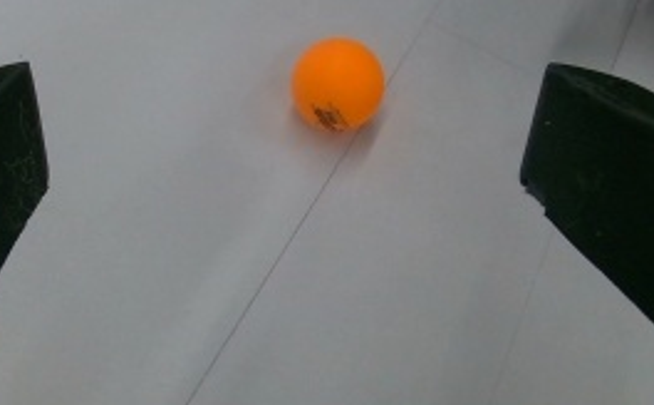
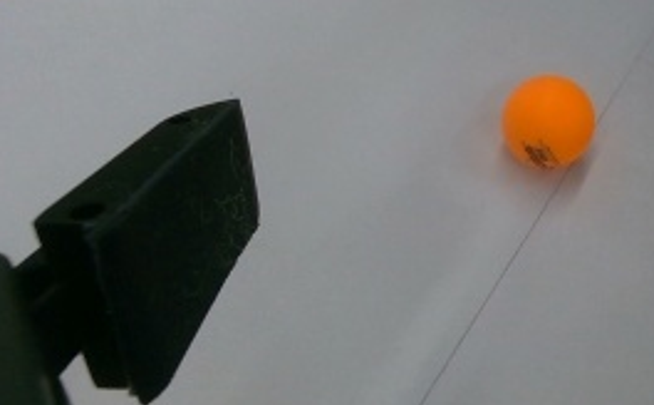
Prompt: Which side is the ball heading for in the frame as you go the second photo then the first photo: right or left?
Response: left

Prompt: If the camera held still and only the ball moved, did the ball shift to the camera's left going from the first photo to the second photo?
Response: no

